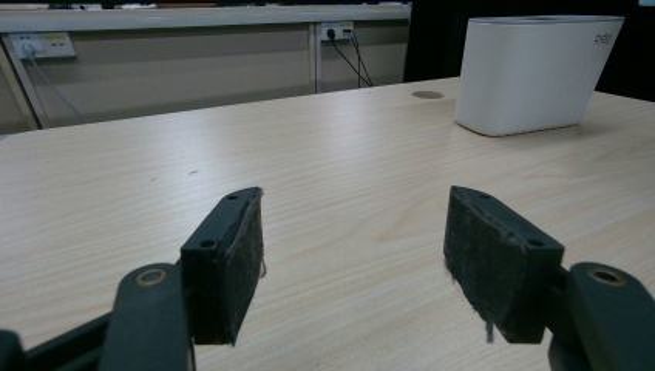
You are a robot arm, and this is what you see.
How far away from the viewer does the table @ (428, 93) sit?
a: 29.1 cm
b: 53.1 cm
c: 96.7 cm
b: 53.1 cm
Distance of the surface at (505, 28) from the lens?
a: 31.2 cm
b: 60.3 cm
a: 31.2 cm
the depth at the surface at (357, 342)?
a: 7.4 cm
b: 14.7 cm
b: 14.7 cm
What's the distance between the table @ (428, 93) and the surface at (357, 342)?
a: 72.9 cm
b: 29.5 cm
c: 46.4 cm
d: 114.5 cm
c: 46.4 cm
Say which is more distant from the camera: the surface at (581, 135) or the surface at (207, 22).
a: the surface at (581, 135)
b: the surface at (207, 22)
b: the surface at (207, 22)
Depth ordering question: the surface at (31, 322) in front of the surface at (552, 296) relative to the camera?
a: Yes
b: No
b: No
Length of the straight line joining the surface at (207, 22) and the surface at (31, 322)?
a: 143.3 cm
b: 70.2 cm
a: 143.3 cm
